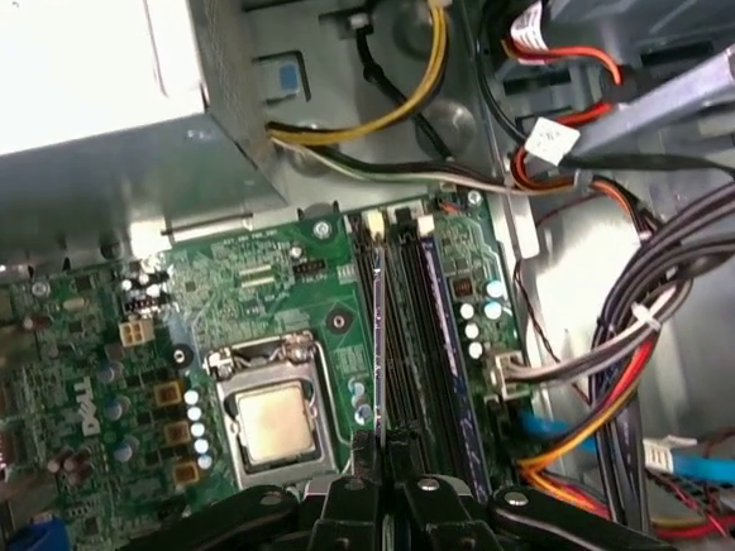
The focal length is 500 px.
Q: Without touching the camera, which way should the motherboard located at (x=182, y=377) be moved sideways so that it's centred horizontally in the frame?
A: right
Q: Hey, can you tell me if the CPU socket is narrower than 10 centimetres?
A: yes
